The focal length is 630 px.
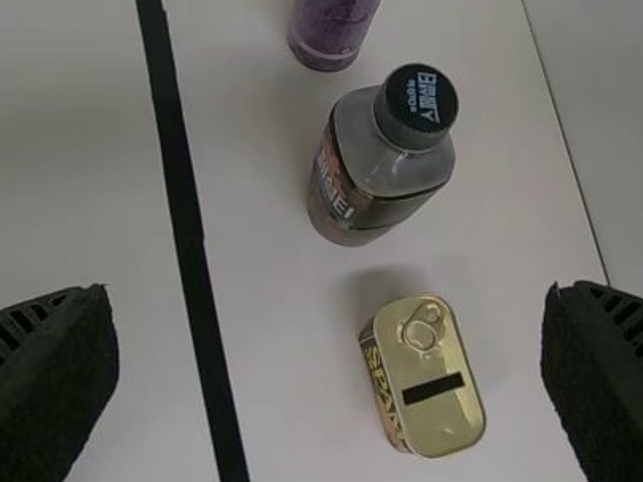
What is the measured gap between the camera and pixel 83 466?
382 mm

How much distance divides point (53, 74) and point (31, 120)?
0.037 metres

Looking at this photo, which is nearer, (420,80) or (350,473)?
(420,80)

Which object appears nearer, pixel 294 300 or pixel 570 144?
pixel 294 300

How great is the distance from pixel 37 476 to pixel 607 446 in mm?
79

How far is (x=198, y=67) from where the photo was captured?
18.48 inches

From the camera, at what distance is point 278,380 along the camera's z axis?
16.41 inches

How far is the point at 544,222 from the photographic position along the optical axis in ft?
1.597

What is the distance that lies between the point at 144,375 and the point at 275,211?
140 mm

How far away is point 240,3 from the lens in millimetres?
491

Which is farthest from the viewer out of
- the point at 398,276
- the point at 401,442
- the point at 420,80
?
the point at 398,276

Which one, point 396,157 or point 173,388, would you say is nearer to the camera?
point 396,157

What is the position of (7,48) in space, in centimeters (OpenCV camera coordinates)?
(-21.4, -13.1, 44.9)

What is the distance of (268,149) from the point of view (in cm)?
46.1

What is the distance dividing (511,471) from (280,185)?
0.261 m

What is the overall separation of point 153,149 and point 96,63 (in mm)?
75

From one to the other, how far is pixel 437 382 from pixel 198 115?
250 millimetres

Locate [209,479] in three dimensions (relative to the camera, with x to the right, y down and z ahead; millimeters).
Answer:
(-69, 149, 392)

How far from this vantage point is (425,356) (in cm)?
39.1

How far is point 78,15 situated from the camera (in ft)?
1.524

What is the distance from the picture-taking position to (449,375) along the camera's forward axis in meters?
0.391

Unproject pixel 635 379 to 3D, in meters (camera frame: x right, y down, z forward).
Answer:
(0.042, 0.019, 0.081)

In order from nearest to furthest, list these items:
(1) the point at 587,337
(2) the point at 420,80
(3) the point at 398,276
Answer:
(1) the point at 587,337
(2) the point at 420,80
(3) the point at 398,276
